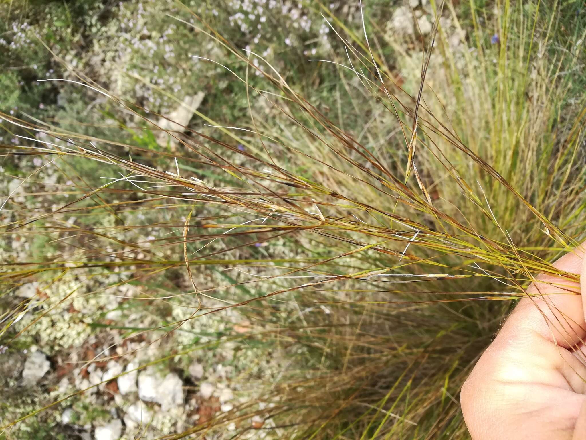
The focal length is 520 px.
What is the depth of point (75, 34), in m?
1.104
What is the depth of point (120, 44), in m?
1.066
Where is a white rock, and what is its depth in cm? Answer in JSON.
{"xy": [178, 118], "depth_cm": 103.5}
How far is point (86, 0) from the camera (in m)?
1.092
